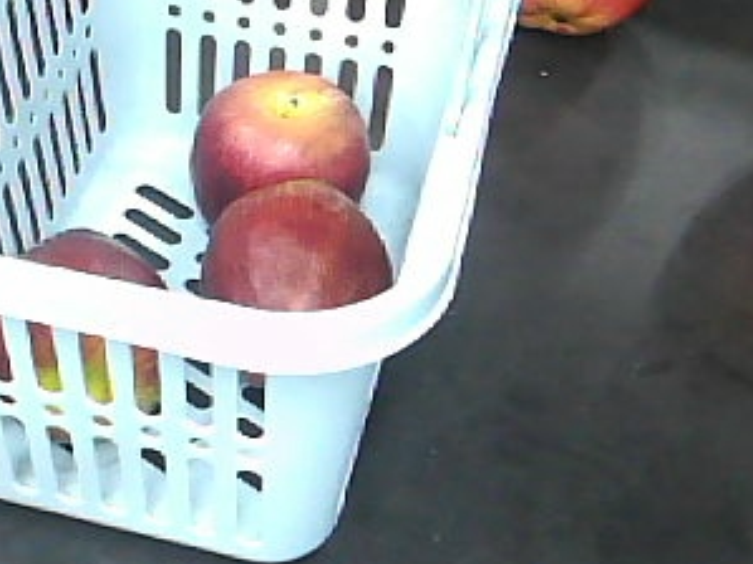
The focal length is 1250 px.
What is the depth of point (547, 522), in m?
0.472
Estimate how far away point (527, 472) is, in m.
0.488
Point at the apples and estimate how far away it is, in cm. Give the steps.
Location: (283, 139)
Opposite edges: (191, 153), (366, 128)
Apparent size = √((366 - 191)² + (153 - 128)²) = 177 px
Actual size ≈ 7.5 cm
Distance from the camera = focal length · actual size / apparent size = 1250 · 7.5 / 177 = 53.0 cm
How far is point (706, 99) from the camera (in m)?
0.665
